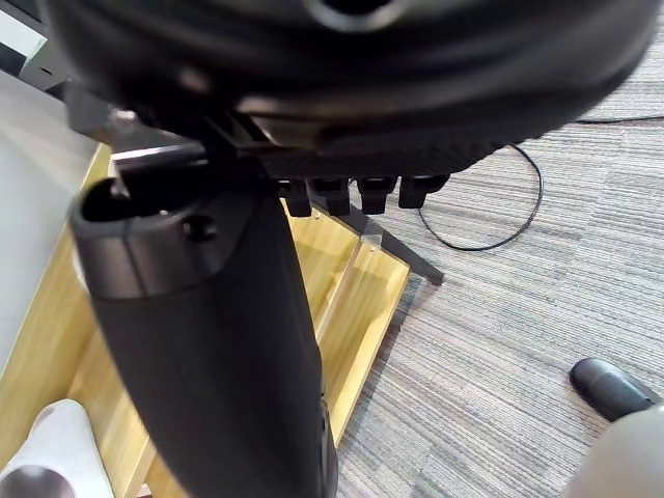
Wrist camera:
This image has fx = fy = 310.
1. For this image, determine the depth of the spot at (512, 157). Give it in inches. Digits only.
24.1
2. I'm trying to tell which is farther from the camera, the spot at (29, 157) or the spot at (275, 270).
spot at (29, 157)
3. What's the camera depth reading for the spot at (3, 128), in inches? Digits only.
12.3
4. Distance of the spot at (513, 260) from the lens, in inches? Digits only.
22.1
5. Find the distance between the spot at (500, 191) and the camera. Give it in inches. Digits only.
23.9
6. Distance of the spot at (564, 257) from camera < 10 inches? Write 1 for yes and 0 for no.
0
